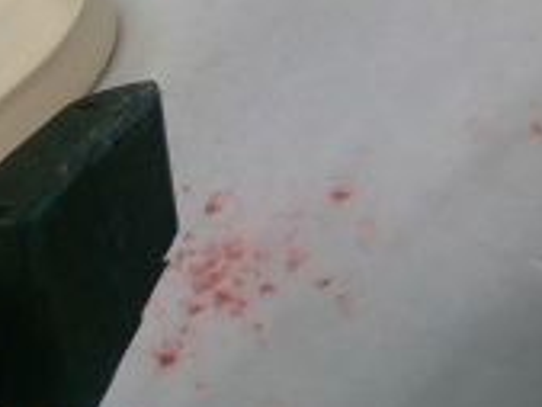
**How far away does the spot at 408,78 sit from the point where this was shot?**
164 millimetres, roughly.

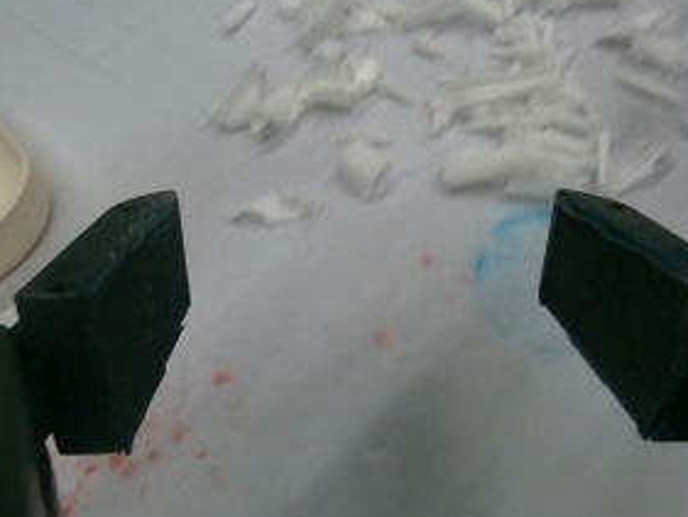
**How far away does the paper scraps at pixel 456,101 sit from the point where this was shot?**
197 millimetres, roughly.

